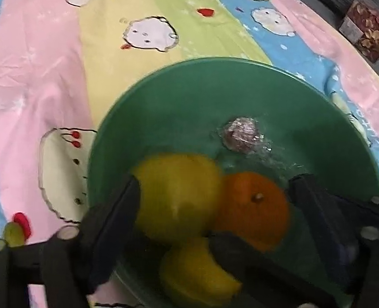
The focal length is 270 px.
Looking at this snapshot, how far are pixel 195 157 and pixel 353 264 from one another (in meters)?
0.12

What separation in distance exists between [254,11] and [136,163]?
14.39 inches

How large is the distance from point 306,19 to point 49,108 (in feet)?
1.63

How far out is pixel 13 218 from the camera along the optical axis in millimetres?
188

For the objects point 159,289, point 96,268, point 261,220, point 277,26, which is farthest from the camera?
point 277,26

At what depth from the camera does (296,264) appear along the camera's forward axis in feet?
0.66

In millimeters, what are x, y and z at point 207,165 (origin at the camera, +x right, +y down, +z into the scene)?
(12, 8, 178)

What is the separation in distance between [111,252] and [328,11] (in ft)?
2.28

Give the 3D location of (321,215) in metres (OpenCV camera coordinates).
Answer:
(0.042, 0.021, 0.080)

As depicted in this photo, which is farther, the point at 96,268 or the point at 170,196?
the point at 170,196

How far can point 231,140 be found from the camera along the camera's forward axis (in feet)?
0.81

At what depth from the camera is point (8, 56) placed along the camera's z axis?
0.25 metres

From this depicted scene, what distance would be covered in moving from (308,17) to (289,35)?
12.3cm

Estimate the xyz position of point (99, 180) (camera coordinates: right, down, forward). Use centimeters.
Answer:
(-5.4, 1.7, 15.5)

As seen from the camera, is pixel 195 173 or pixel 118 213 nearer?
pixel 118 213

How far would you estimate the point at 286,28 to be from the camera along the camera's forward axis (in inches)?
16.43

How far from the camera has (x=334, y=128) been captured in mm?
212

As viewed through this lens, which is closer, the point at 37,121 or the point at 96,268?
the point at 96,268

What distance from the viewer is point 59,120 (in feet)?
0.71

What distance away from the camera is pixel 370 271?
5.5 cm

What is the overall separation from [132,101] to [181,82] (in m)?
0.05

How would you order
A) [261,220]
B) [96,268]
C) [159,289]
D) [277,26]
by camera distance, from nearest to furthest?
[96,268]
[159,289]
[261,220]
[277,26]

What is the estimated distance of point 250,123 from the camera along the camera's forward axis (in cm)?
24.0
